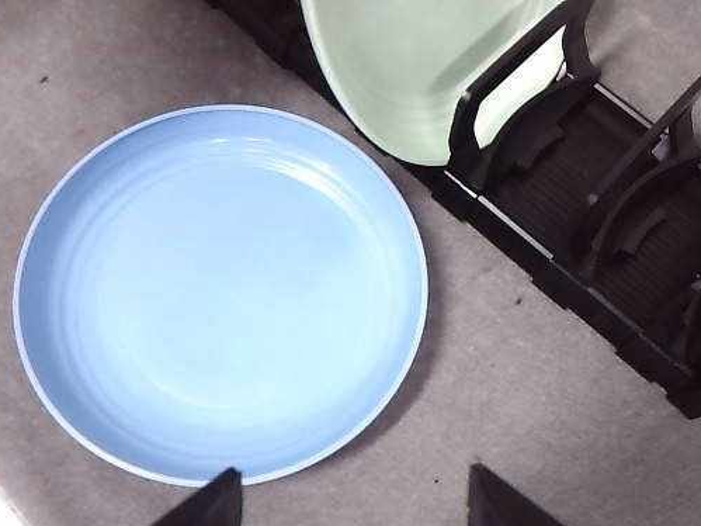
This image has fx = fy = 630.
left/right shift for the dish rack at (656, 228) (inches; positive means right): 6.5
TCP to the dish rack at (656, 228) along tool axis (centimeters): 24.3
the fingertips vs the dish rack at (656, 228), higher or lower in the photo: lower
